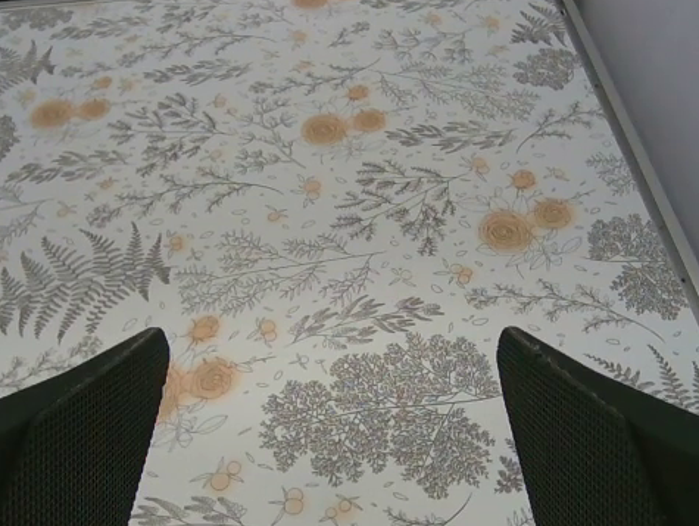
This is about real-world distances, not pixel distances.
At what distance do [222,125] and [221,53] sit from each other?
104 mm

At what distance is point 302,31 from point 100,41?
8.37 inches

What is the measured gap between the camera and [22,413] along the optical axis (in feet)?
0.290

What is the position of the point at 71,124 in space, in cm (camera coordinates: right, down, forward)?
(-25.8, -12.8, 52.9)

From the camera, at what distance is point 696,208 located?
1.470 feet

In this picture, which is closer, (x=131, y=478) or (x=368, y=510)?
(x=131, y=478)

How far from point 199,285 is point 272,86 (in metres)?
0.222

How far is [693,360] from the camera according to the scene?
379mm

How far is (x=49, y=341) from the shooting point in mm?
404

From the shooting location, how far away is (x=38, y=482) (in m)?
0.085

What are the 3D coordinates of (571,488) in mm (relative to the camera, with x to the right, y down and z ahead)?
(40, 40, 103)

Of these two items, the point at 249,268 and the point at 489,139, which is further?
the point at 489,139

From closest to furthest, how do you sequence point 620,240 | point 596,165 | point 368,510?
point 368,510, point 620,240, point 596,165

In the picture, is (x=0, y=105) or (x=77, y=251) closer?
(x=77, y=251)

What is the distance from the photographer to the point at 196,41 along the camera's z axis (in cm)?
59.0

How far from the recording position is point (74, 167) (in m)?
0.498

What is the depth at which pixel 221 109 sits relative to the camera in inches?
20.87

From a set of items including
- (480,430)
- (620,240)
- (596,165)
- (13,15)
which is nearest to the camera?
(480,430)

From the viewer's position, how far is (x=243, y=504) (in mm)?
339

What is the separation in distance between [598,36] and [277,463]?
1.708 ft

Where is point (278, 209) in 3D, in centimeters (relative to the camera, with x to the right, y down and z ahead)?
(-5.7, -4.2, 46.2)

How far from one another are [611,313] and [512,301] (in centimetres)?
6.7

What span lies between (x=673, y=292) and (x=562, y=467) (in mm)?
353
